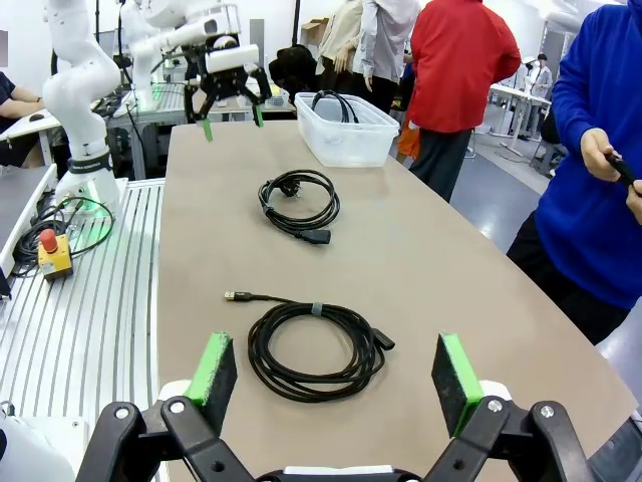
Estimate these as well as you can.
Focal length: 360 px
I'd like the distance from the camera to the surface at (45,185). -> Looks like 87.6 cm.
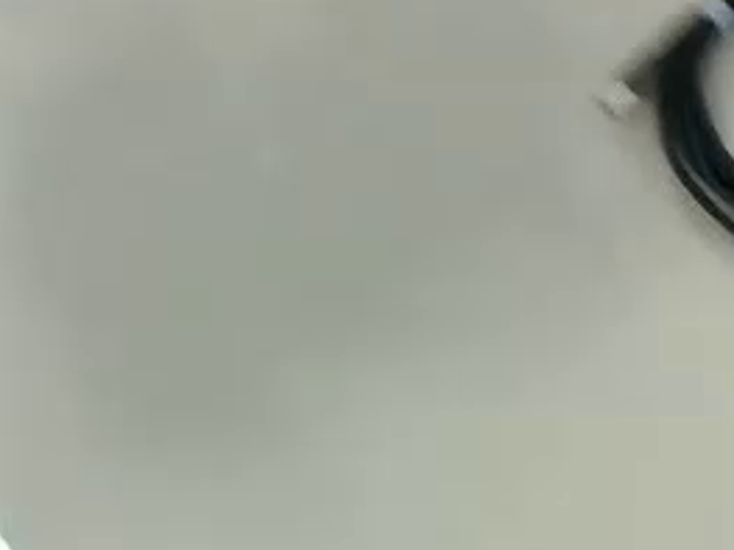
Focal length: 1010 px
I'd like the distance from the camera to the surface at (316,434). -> Looks like 40.2 cm.
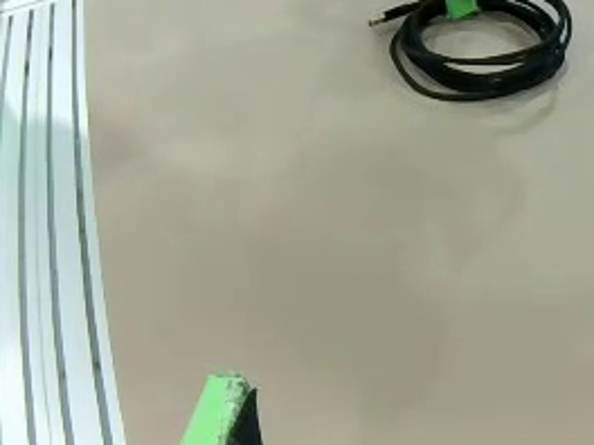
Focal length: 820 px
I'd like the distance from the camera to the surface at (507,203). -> Looks like 48.3 cm.
